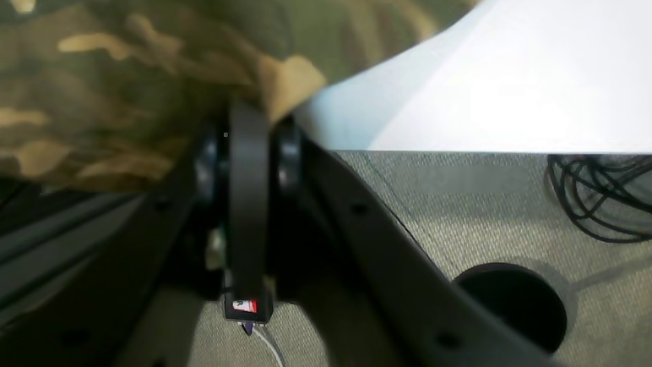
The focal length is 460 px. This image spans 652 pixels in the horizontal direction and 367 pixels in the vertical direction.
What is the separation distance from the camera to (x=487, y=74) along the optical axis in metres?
0.162

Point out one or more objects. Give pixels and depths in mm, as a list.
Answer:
- carpeted floor (629, 342): 913 mm

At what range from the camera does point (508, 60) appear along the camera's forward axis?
0.161 meters

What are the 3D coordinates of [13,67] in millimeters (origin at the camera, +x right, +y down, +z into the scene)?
(-116, -43, 155)

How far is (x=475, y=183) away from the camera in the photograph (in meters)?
0.878

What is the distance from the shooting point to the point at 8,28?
0.157 metres

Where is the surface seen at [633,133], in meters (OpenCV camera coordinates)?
(0.097, -0.016, 0.163)

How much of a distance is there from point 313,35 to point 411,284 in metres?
0.103

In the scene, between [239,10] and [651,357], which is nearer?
[239,10]

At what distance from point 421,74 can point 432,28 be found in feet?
0.051

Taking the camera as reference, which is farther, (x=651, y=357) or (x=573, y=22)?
(x=651, y=357)

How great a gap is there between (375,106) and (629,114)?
0.079 metres

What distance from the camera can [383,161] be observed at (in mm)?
886

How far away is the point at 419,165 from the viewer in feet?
2.888

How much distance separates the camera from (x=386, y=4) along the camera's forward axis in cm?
15.4

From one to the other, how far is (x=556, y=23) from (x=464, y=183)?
74.5 centimetres

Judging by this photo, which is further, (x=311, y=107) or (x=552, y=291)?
(x=552, y=291)

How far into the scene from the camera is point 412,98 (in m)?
0.166
